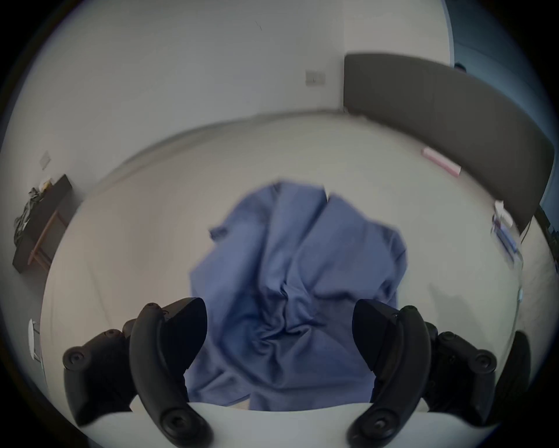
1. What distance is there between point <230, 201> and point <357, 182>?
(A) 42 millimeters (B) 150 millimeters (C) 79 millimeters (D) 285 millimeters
D
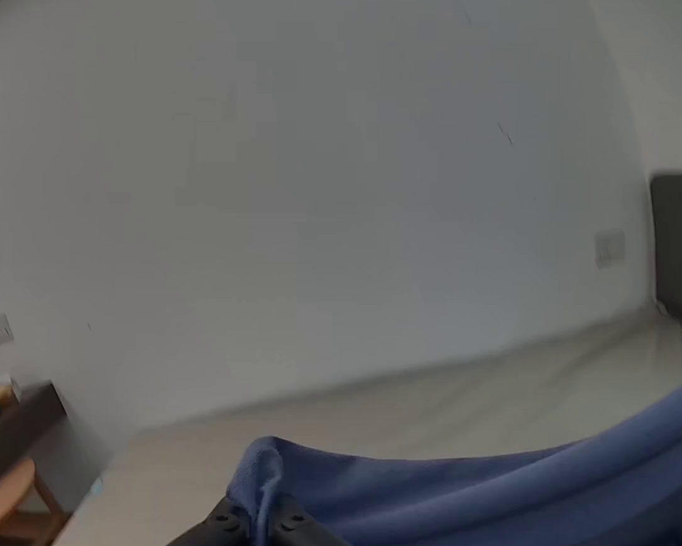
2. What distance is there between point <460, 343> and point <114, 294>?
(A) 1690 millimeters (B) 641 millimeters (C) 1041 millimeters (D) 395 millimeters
C
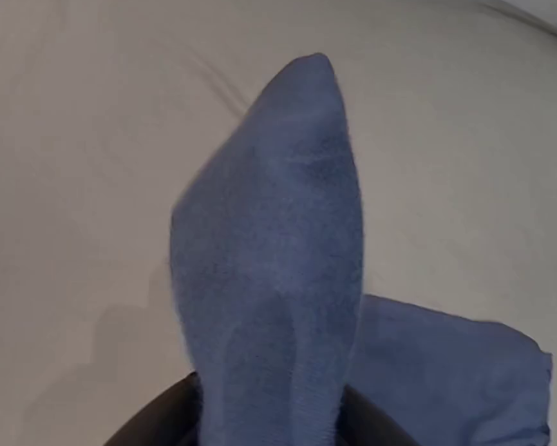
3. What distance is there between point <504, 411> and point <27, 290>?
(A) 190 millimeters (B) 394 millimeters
B
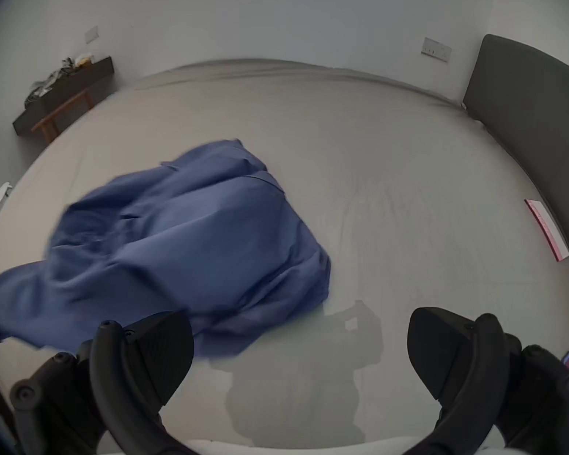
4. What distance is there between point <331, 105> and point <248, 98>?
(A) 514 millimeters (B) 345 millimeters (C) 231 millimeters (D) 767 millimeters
C
